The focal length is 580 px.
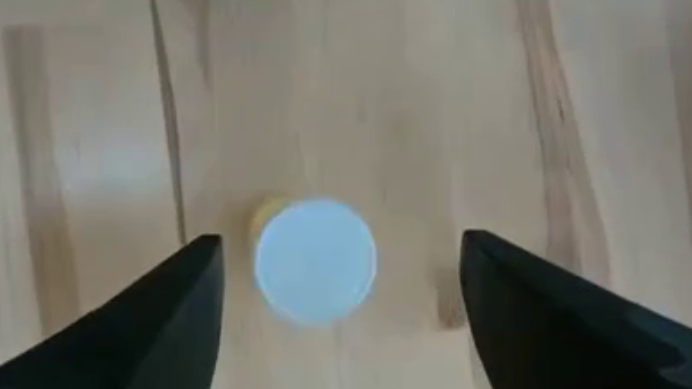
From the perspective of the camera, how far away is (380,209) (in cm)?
18.4

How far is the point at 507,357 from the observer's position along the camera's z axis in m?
0.098

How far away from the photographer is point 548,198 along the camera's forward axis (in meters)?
0.197

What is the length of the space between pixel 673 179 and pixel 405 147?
0.096 metres

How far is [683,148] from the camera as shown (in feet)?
0.680

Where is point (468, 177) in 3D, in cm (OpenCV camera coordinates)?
(3.9, -0.6, 19.0)

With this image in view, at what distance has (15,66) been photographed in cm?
15.8

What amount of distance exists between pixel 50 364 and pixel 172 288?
23mm

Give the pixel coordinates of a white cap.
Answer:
[316,261]

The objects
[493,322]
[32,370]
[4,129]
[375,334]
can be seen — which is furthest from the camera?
[375,334]

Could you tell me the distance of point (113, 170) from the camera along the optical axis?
165mm

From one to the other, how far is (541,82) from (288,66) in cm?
8.4

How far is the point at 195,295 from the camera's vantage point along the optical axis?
8.2 cm

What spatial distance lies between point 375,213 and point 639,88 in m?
0.102

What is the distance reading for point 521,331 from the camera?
0.304 ft

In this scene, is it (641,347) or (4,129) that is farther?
(4,129)

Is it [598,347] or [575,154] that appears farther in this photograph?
[575,154]

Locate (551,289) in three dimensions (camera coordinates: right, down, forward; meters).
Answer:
(0.029, 0.014, 0.087)
